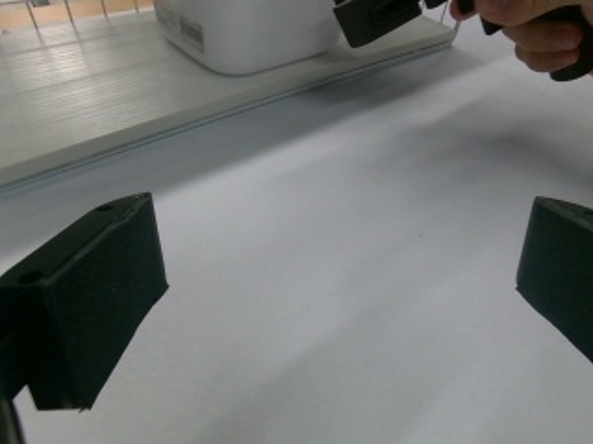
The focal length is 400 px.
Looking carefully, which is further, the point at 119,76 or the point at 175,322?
the point at 119,76

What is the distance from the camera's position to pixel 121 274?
8.1cm

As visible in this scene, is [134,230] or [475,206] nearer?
[134,230]

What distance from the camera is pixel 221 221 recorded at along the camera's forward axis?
204 millimetres

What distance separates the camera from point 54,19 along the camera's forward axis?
0.322m

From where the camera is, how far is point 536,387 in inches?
6.05

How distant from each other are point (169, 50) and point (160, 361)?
0.230 m

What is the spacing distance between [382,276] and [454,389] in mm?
56

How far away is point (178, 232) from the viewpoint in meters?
0.197

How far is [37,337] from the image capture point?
0.064m

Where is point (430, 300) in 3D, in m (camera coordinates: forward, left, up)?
(0.179, -0.061, -0.036)

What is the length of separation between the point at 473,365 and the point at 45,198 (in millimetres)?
214

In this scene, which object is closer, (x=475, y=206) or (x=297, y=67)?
(x=475, y=206)

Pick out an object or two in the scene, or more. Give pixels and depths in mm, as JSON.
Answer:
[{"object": "white board", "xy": [60, 111], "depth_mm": 235}]

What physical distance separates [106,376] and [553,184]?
266 mm

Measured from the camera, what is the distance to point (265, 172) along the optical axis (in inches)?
9.15

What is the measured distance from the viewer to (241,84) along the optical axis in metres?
0.267

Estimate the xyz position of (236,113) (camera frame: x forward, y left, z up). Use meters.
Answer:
(0.271, 0.040, 0.072)
